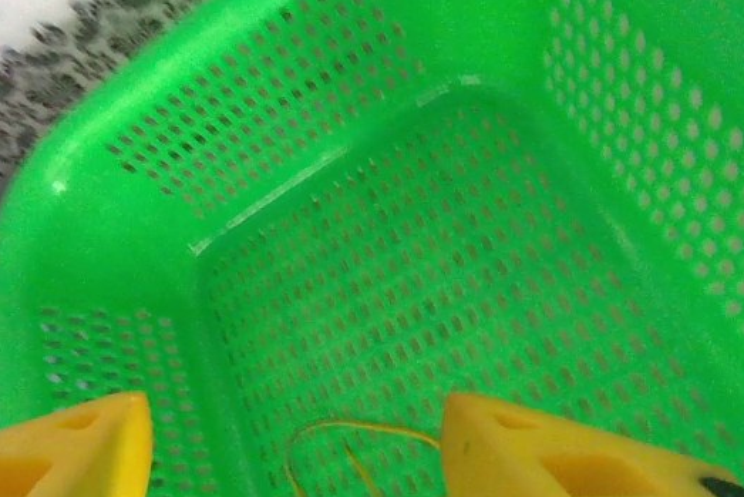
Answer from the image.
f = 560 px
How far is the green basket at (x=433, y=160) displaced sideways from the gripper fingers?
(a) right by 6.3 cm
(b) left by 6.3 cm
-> a
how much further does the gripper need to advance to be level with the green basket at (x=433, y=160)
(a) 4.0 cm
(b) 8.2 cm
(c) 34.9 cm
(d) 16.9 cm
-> d
